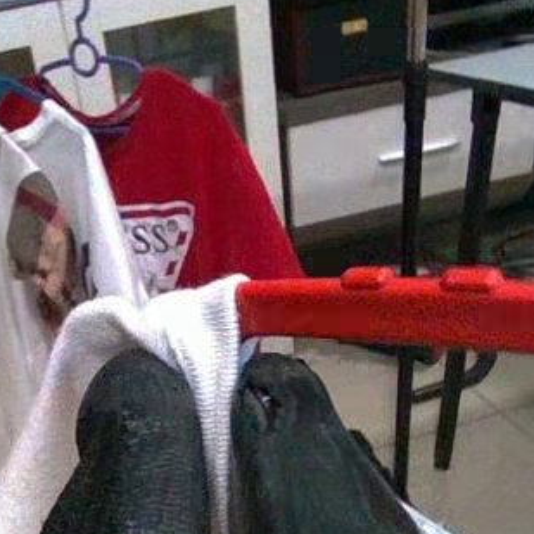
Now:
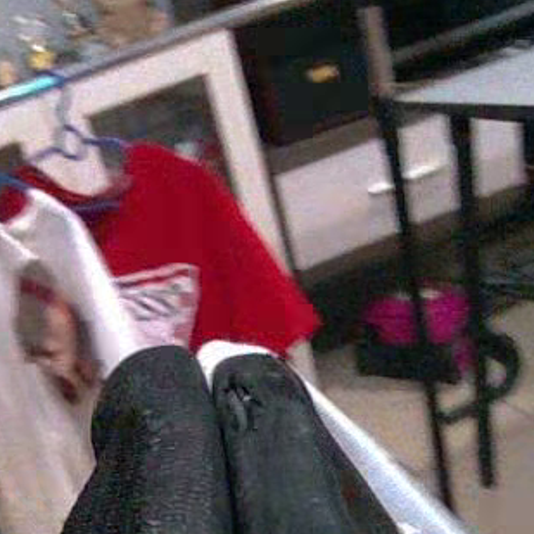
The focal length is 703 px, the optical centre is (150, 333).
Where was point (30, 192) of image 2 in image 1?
[38, 101]
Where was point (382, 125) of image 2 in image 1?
[408, 92]
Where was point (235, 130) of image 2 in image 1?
[255, 72]
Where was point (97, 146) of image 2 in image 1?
[110, 64]
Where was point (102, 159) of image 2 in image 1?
[113, 80]
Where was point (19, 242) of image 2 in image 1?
[23, 151]
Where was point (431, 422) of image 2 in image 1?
[398, 398]
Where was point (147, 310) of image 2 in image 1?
[142, 243]
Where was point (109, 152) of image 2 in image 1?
[122, 74]
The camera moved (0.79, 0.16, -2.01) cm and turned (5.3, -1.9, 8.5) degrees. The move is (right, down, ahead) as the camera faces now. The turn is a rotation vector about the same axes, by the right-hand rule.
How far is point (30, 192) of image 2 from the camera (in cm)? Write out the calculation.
In image 1: (38, 101)
Lens distortion: small
Without the rotation = (38, 101) rotated by (-5.3, 1.9, -8.5) degrees = (37, 189)
Shift in x = 37 − 30 = 7 px, too small to triangulate
Depth by eye ≈ 73.8 cm
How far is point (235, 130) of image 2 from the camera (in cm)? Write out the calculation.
In image 1: (255, 72)
Lens distortion: small
Without the rotation = (255, 72) rotated by (-5.3, 1.9, -8.5) degrees = (241, 129)
Shift in x = 241 − 235 = 6 px, too small to triangulate
Depth by eye ≈ 126.2 cm
